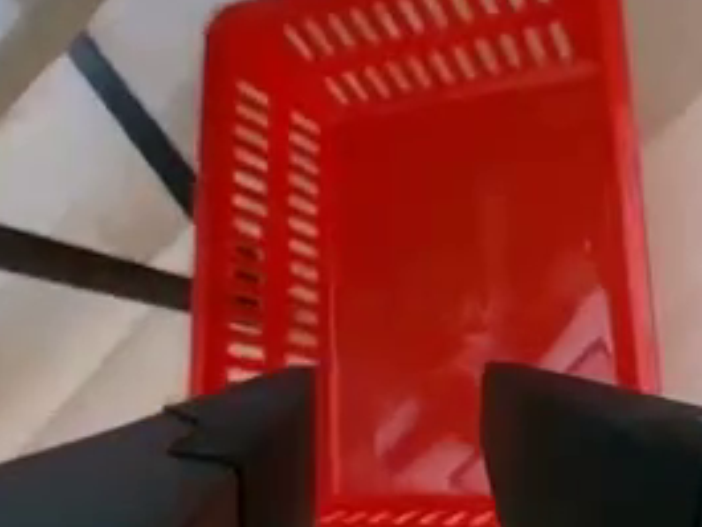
From where this photo was taken, how far away is the red basket at <443, 234> (cm)? Answer in JSON. Answer: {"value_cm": 26.5}
From where this photo was taken, how far away is the point at <610, 350> (cm)? Answer in JSON. Answer: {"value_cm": 23.6}
From where this photo was taken, how far away is the point at <35, 162> (cm)? Answer in JSON. Answer: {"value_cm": 34.4}
From where this photo was taken, how far away is the point at <456, 56> (cm)? Answer in JSON. Answer: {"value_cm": 26.2}
From where this photo was taken, how far away is the point at <433, 184> (cm)? Answer in JSON. Answer: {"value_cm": 27.1}
From where this photo was taken, how far away is the point at <49, 435> (cm)? Answer in JSON. Answer: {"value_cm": 30.0}
How far is the point at <610, 350> away from the red basket at <443, 234> (cm)? Answer in JSON. Answer: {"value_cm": 6.1}
